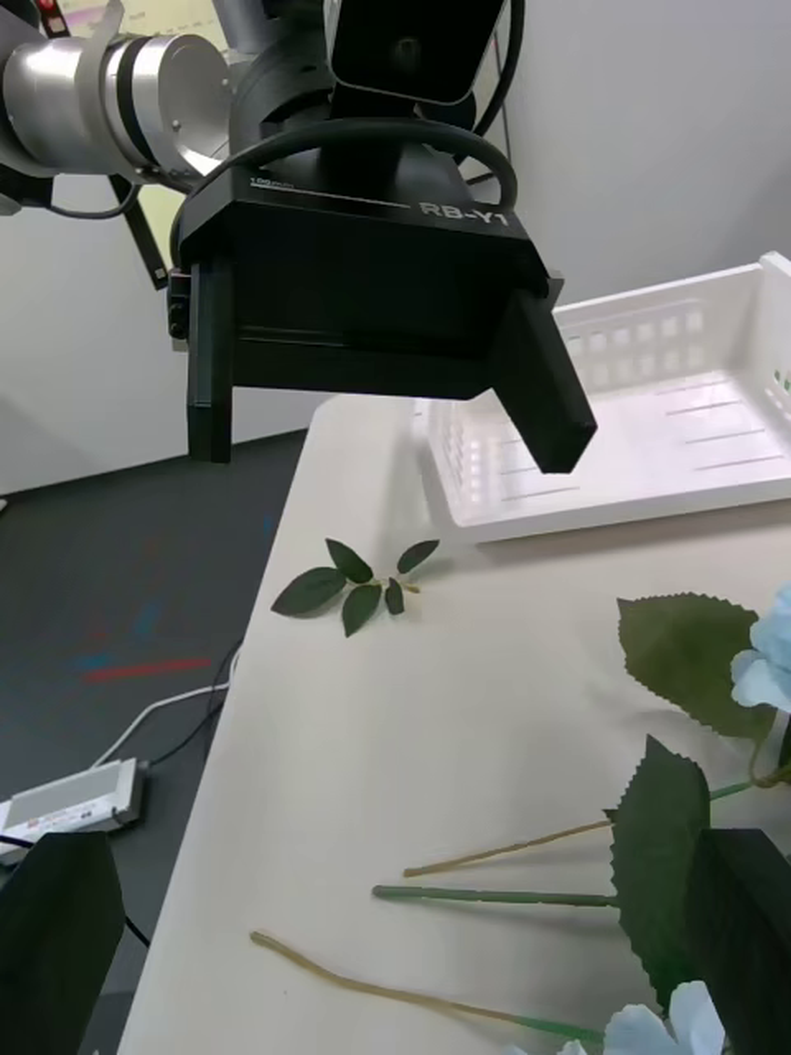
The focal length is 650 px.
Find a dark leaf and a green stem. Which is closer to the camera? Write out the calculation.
Dark leaf: at (308, 590), depth ≈ 59.1 cm
Green stem: at (378, 892), depth ≈ 37.1 cm
Comparison: 37.1 < 59.1
Closer to the camera: green stem
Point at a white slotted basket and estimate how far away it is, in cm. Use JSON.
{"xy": [692, 393], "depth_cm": 69.0}
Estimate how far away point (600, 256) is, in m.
2.12
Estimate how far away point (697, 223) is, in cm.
204.3
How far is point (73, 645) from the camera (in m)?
1.87
